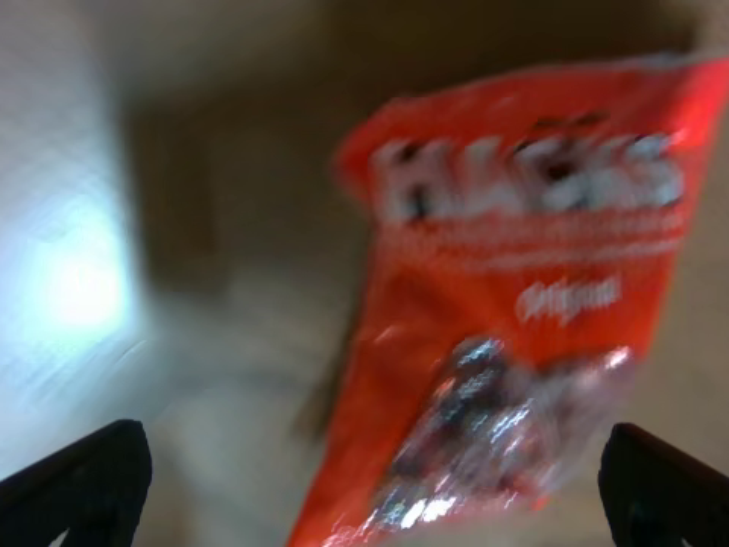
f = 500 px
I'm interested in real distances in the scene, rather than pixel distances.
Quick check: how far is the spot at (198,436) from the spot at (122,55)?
10.9 cm

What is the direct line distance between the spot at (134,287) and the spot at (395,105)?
8.5 cm

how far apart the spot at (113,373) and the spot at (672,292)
19.3 cm

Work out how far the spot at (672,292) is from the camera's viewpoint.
18.3 cm

